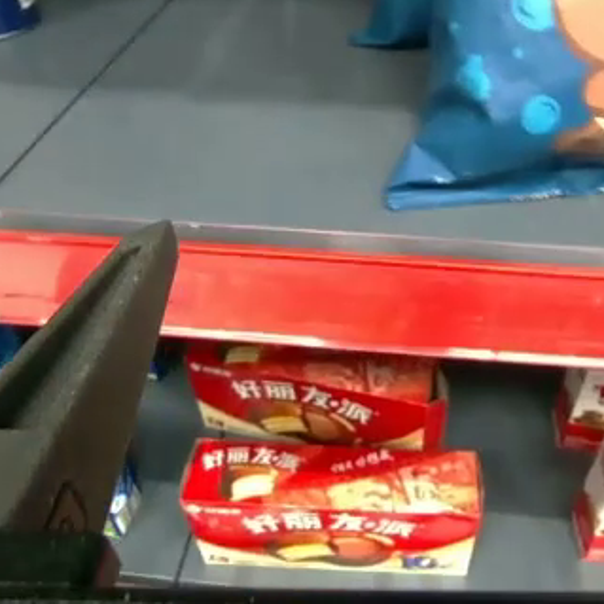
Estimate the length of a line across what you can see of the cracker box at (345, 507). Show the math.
Physical size ≈ 24.0 cm
Edge pixels: (182, 500), (479, 514)
Apparent size = √((479 - 182)² + (514 - 500)²) = 297 px
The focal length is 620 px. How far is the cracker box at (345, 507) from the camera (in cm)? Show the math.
Distance from the camera = focal length × physical size / apparent size = 620 × 24.0 / 297 = 50.1 cm
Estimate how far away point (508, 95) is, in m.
0.25
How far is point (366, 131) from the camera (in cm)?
31.9
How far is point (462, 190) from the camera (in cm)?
27.7
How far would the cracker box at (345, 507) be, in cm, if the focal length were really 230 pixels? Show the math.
Distance from the camera = focal length × physical size / apparent size = 230 × 24.0 / 297 = 18.6 cm
